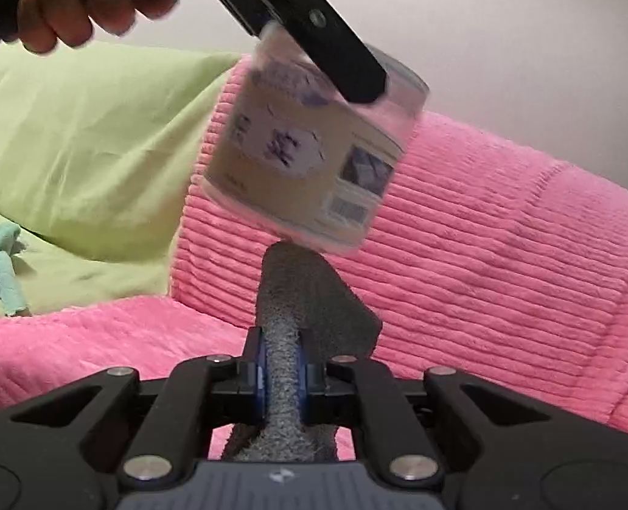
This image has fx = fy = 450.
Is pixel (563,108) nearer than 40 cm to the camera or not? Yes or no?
no
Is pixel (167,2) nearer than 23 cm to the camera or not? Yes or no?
yes
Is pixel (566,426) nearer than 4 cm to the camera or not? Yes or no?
no
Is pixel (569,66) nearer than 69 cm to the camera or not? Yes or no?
no
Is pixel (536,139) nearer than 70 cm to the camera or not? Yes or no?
no
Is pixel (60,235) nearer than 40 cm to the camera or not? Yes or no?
no
